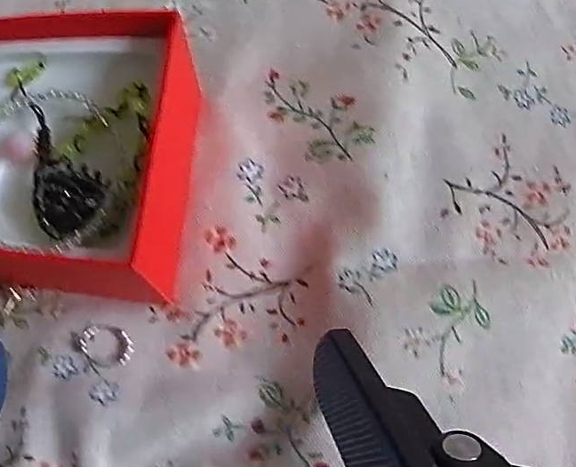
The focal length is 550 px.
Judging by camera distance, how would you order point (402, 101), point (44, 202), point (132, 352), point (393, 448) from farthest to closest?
point (402, 101), point (132, 352), point (44, 202), point (393, 448)

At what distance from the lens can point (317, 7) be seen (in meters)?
0.235

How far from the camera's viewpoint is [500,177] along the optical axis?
0.210 meters

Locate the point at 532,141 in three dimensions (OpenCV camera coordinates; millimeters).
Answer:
(105, -36, 215)

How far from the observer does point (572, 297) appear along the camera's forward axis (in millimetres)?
191

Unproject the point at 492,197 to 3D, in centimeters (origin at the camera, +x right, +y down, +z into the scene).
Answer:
(8.2, -1.3, 20.7)

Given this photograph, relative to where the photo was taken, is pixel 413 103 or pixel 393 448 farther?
pixel 413 103

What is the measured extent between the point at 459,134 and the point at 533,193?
0.129 feet

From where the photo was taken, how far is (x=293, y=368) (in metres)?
0.191

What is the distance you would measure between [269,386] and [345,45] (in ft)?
0.471

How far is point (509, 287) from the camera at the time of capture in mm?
193

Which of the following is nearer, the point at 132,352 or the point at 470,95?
the point at 132,352

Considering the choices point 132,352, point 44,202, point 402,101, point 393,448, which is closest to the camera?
point 393,448

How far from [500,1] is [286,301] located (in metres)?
0.172

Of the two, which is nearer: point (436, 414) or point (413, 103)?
point (436, 414)

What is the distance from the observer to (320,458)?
0.573 feet

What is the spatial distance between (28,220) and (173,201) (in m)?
0.052

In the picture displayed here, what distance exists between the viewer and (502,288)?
193mm

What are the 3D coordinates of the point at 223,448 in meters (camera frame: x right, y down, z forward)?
(-0.020, 0.075, 0.180)

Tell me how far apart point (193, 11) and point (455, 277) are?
163 mm

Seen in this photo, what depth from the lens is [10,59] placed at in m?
0.191

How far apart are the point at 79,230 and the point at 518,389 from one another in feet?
0.530

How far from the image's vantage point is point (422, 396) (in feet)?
0.590
